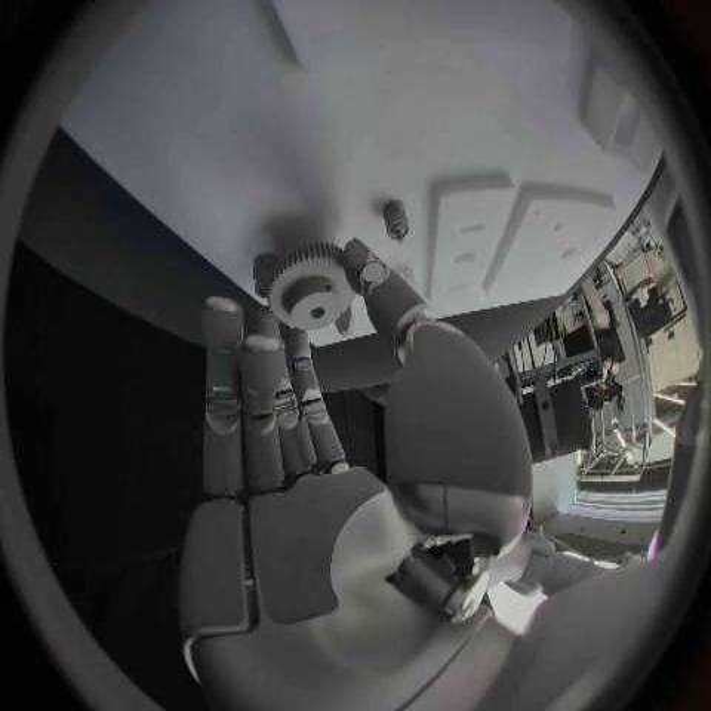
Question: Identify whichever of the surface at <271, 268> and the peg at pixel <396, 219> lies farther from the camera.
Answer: surface at <271, 268>

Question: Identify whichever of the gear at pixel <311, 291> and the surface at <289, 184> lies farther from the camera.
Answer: gear at pixel <311, 291>

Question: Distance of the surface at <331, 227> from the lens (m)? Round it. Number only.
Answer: 0.12

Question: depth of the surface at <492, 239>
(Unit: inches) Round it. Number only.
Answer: 5

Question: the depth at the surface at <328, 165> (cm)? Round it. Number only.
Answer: 8

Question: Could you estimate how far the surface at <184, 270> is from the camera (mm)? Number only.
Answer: 125

